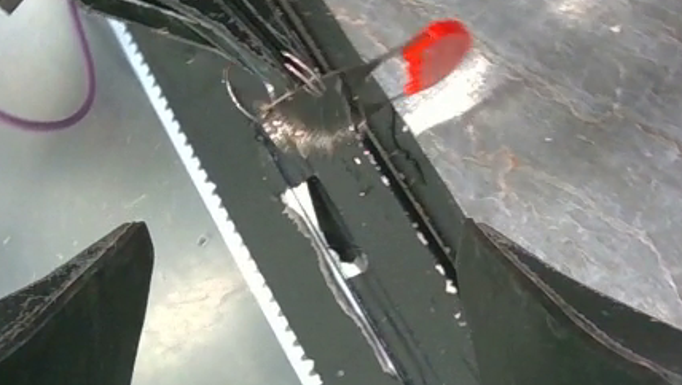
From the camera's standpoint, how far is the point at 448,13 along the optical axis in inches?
15.75

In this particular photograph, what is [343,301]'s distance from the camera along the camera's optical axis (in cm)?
43.6

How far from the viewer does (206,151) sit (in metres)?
0.488

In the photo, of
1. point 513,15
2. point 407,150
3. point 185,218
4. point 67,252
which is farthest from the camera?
point 67,252

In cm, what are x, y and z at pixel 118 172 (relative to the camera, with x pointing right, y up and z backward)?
(-17.5, 1.6, -53.3)

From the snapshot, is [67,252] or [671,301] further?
[67,252]

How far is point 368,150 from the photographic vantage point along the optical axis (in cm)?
43.1

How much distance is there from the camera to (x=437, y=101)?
40.6 centimetres

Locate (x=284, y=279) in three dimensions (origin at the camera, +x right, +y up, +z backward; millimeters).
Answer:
(-38, -57, -460)

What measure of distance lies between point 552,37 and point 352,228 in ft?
0.537

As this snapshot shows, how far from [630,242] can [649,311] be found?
35 mm

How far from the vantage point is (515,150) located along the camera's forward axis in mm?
386

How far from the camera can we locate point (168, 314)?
0.514 m

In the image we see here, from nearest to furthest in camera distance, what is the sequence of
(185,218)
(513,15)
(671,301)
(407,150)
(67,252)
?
(671,301) → (513,15) → (407,150) → (185,218) → (67,252)

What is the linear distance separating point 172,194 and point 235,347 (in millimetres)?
120

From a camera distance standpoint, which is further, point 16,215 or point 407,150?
point 16,215

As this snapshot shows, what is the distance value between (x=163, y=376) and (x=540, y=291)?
46.4 centimetres

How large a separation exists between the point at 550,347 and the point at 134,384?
0.497m

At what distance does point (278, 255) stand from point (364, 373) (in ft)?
0.309

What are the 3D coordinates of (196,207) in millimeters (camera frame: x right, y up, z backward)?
(-105, -11, -495)

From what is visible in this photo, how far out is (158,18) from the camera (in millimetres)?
215

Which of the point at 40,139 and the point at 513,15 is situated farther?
the point at 40,139

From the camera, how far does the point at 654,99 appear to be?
35.0 cm
